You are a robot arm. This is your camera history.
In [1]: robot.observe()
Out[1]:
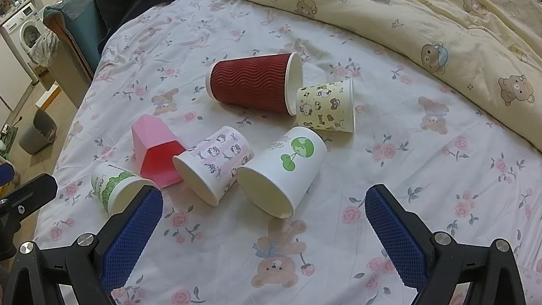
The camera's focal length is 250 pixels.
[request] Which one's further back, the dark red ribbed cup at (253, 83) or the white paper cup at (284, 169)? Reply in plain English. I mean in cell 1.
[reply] The dark red ribbed cup is farther.
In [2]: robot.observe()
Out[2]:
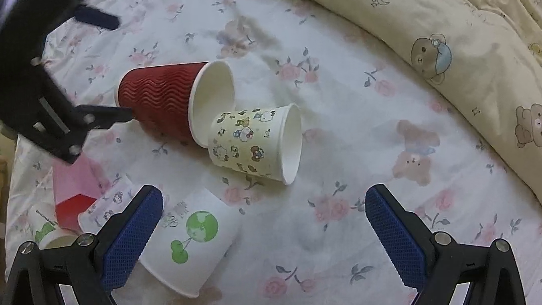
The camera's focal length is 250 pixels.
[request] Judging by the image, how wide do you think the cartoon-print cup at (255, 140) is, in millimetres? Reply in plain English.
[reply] Around 57 mm across.
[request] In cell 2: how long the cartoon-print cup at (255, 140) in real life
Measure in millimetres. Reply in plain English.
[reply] 87 mm or so.
